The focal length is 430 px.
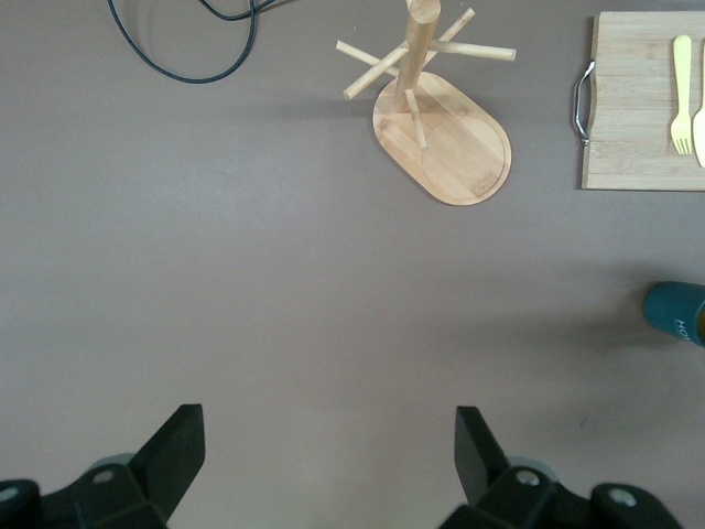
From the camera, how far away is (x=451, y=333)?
0.65 meters

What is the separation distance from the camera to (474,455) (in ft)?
0.41

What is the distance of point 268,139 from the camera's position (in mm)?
632

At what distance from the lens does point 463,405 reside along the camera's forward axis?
664 mm

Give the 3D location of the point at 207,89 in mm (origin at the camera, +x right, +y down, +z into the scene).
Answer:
(-219, -265, 627)

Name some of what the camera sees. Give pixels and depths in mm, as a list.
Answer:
- cup (676, 311): 562 mm
- rack (445, 138): 613 mm

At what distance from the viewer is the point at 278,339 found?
2.178ft

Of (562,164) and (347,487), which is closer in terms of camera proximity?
(562,164)

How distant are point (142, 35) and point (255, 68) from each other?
17.3 centimetres

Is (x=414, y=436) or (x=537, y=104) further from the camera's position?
(x=414, y=436)

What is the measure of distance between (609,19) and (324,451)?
75.5 cm

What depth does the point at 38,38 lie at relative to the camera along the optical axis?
0.63 meters

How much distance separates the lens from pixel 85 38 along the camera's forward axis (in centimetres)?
62.5

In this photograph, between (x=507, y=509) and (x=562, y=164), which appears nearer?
(x=507, y=509)

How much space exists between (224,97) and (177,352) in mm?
396

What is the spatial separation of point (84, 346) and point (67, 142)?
12.50 inches

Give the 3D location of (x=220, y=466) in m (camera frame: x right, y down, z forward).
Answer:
(-0.220, 0.321, 0.690)

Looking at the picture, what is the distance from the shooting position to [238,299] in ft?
2.16
